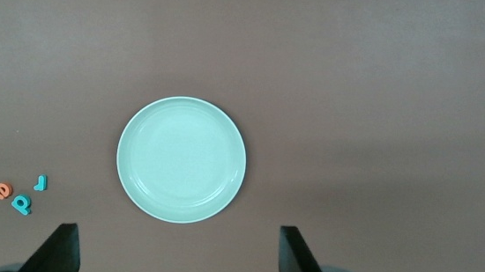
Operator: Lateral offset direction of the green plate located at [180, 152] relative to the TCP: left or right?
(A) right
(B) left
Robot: B
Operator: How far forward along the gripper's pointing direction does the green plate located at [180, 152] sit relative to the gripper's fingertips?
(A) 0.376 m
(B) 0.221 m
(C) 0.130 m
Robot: A
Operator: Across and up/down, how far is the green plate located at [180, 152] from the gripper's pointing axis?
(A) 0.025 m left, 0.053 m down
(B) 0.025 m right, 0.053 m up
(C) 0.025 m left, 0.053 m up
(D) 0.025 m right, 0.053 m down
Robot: A
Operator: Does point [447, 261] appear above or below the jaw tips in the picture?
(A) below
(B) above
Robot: A
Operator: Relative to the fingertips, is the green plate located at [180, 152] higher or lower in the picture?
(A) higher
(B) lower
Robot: A
